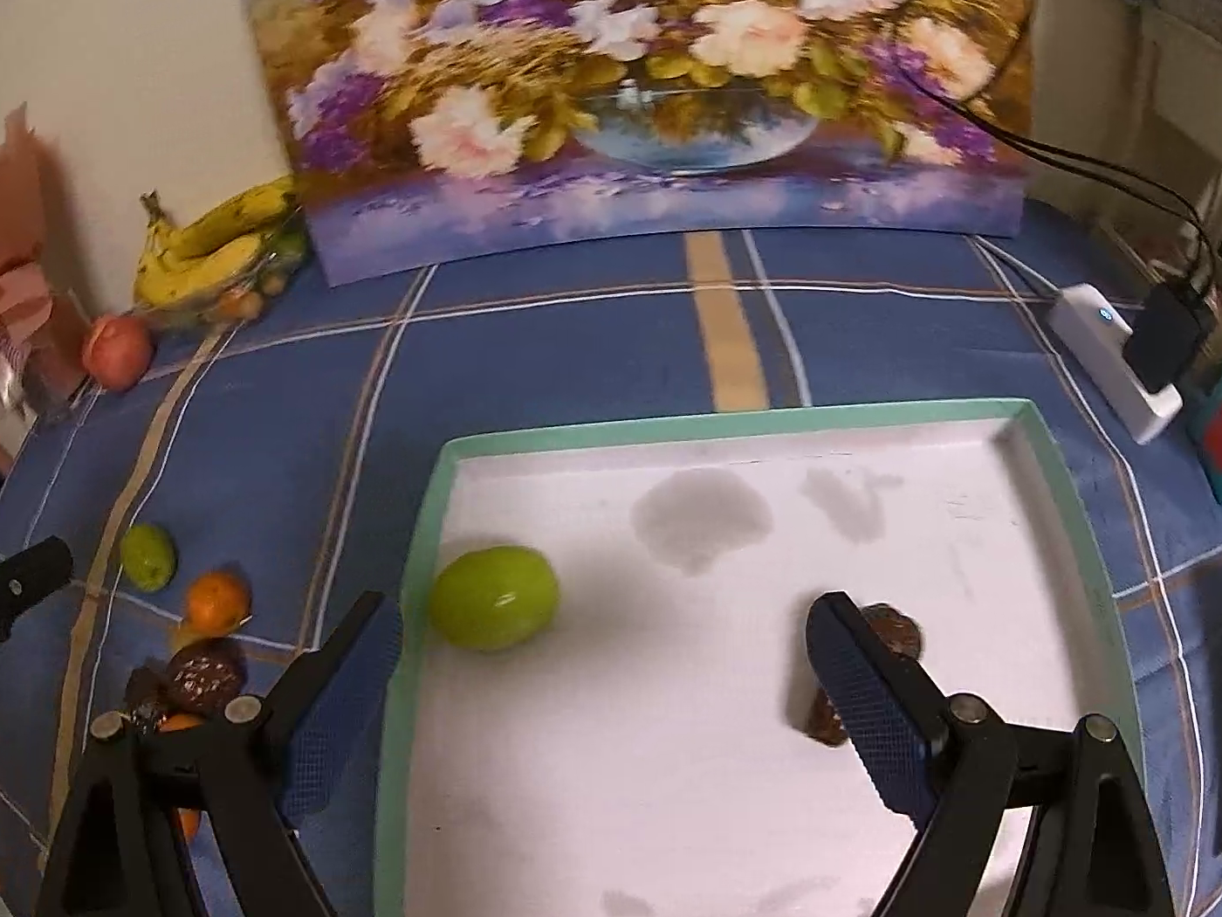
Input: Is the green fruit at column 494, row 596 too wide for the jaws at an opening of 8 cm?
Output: No.
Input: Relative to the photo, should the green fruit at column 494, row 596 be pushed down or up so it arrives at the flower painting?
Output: Up.
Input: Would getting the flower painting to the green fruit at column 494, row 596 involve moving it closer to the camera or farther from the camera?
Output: Closer.
